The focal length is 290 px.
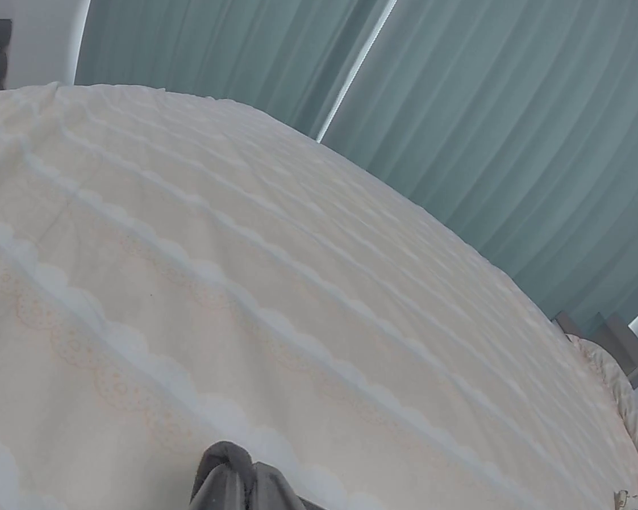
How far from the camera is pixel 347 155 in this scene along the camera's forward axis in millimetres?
1288

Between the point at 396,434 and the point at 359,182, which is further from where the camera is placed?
the point at 359,182

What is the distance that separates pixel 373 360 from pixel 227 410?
0.390 ft

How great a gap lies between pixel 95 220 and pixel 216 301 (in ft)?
0.337

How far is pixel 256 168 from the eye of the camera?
411mm

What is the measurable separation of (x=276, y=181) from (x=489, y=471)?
1.281 feet

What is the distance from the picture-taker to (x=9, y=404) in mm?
60

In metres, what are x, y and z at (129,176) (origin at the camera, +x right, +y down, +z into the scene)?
(-0.164, -0.078, 0.230)

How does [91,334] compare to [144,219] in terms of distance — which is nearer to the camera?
[91,334]

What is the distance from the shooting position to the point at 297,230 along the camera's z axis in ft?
1.003

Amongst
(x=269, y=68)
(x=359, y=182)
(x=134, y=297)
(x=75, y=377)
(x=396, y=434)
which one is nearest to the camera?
(x=75, y=377)

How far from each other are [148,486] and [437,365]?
0.241 metres

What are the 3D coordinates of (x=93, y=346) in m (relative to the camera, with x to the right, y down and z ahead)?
(-0.097, 0.037, 0.099)

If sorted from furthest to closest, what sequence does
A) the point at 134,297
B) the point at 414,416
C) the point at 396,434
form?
the point at 414,416
the point at 396,434
the point at 134,297

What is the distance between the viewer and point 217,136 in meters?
0.472

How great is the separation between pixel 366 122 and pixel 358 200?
81.1 cm

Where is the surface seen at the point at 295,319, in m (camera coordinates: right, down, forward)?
(-0.015, 0.042, 0.190)

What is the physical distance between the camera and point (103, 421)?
0.257ft

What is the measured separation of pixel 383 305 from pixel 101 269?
23.1 centimetres

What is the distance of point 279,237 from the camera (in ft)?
0.890

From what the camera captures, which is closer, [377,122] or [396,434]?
[396,434]

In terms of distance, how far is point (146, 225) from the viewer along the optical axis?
186 millimetres

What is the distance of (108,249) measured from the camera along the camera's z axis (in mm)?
149
